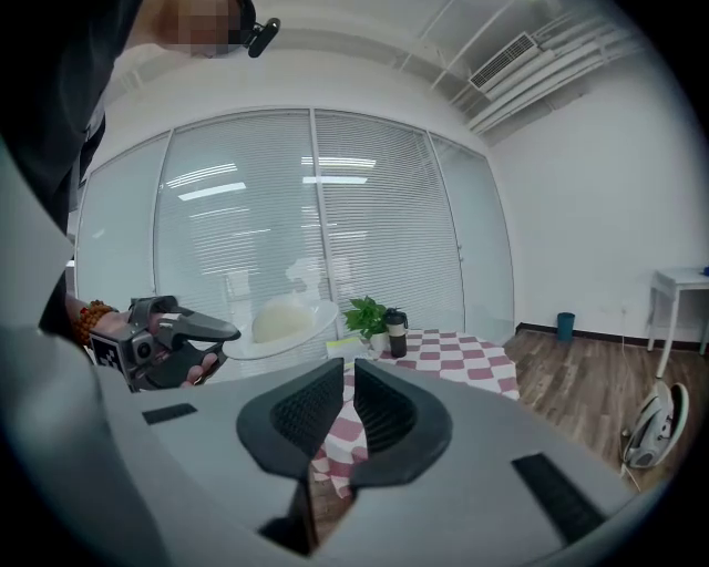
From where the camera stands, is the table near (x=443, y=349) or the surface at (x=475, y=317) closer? The table near (x=443, y=349).
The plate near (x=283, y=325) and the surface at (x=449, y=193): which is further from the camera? The surface at (x=449, y=193).
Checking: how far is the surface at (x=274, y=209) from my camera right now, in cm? Approx. 89.9cm.
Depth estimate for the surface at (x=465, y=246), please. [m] Approx. 1.328m.
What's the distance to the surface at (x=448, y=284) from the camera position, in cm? Approx. 125.3cm.
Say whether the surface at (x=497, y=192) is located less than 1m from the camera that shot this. No.
